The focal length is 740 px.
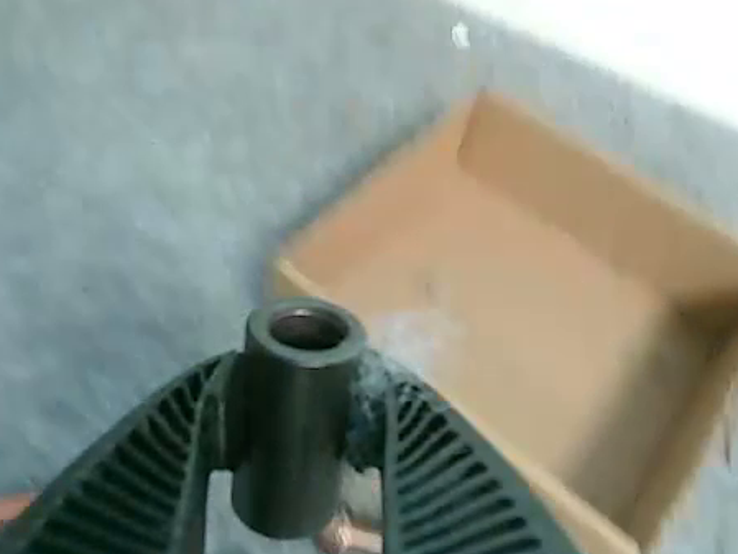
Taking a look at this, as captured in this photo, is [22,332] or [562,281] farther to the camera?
[562,281]

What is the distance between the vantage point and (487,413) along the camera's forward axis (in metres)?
0.300

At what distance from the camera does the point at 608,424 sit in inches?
12.03

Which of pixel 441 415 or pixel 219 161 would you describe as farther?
pixel 219 161

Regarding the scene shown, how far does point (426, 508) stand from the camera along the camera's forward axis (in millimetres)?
92

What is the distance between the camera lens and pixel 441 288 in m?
0.329

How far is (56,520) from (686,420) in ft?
0.908

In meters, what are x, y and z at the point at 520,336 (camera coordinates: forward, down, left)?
(0.322, 0.025, -0.065)

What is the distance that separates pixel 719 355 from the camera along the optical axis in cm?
32.9

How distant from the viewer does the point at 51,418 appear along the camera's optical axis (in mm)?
273

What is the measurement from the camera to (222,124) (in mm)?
368

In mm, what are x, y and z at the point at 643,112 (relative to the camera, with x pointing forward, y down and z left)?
(421, -93, -155)

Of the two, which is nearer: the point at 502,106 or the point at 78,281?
the point at 78,281

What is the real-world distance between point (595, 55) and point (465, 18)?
0.266 feet

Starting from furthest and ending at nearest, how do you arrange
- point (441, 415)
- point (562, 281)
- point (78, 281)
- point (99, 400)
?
1. point (562, 281)
2. point (78, 281)
3. point (99, 400)
4. point (441, 415)

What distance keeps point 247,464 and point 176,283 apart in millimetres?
202

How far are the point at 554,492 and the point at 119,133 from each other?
253mm

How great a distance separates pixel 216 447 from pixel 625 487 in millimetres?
223

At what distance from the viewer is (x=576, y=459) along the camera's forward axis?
0.296m

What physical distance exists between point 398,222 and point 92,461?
0.852 ft

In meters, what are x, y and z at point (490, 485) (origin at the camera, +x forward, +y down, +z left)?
(0.096, 0.026, -0.015)

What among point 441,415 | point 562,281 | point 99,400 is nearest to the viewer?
point 441,415

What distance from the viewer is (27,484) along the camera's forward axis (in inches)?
10.20
